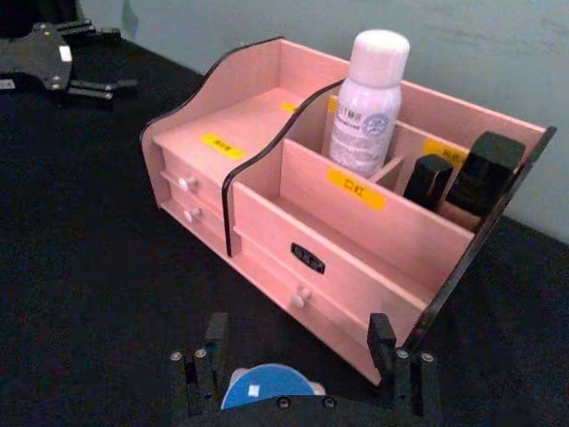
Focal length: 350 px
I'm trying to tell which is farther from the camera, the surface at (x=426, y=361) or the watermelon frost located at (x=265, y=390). It's the watermelon frost located at (x=265, y=390).
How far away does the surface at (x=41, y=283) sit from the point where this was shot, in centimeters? Somewhere near 29.8 centimeters.
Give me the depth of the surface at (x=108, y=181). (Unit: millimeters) Depth: 404 millimeters.
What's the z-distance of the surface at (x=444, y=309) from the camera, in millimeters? It's roughly 296 millimeters from the lens.
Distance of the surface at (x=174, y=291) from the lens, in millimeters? I'd say 299 millimeters.
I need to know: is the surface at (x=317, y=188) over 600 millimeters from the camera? no
